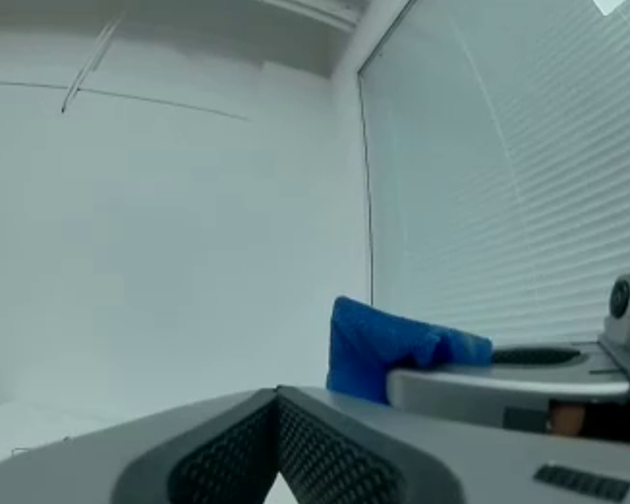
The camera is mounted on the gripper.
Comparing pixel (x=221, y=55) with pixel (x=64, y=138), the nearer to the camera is pixel (x=64, y=138).
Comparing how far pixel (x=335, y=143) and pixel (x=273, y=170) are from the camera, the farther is pixel (x=335, y=143).
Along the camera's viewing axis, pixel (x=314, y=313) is 126 centimetres out.
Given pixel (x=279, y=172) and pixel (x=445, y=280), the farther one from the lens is pixel (x=279, y=172).
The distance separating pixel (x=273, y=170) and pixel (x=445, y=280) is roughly 95 centimetres.
